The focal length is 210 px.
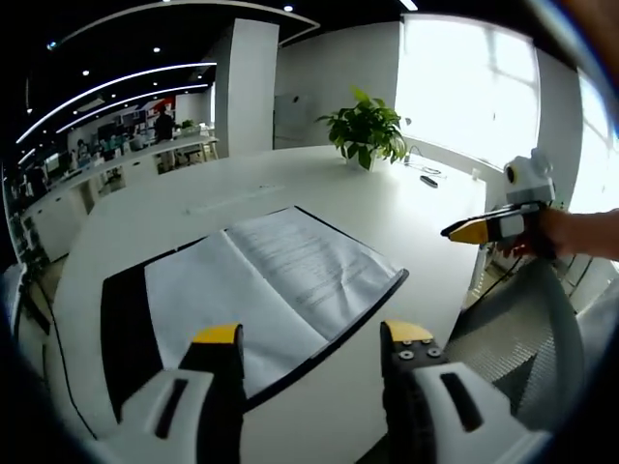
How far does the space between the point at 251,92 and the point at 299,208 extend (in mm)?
2676

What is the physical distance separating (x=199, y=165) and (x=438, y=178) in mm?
1284

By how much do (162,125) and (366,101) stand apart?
14.007ft

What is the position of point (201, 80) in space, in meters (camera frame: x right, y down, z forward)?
(-3.489, -4.791, 4.387)

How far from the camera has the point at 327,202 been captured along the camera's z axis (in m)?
0.543

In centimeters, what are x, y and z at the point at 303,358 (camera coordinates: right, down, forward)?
(-0.9, 13.6, 19.0)

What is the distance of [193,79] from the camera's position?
417.5cm

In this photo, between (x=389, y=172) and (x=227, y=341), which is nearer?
(x=227, y=341)

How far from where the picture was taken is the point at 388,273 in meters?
0.303

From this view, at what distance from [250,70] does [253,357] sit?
307.9 cm

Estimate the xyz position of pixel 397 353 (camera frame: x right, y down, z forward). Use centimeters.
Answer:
(3.8, 5.3, 7.2)

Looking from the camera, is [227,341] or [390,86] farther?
[390,86]

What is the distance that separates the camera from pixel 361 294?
268 mm

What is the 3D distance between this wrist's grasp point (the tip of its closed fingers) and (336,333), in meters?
0.120

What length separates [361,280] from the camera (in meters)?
0.290

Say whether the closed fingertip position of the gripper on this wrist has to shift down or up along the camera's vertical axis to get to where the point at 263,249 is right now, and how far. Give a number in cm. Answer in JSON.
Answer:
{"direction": "up", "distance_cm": 2.8}

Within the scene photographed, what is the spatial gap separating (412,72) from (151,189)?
106.40 inches

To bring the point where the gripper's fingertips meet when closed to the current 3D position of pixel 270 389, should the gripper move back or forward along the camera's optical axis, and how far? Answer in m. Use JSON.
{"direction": "forward", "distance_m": 0.043}

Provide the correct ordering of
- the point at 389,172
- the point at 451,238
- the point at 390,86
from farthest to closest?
1. the point at 390,86
2. the point at 389,172
3. the point at 451,238

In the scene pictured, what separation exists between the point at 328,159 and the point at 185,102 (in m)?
6.512

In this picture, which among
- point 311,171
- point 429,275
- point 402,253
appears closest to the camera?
point 429,275

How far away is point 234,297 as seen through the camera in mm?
254

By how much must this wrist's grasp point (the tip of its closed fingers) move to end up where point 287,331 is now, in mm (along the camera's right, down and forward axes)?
(-32, 57, 102)

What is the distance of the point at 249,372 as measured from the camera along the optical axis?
0.557ft

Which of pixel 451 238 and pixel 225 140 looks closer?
pixel 451 238

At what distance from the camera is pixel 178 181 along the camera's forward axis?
0.682 m

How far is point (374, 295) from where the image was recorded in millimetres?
265
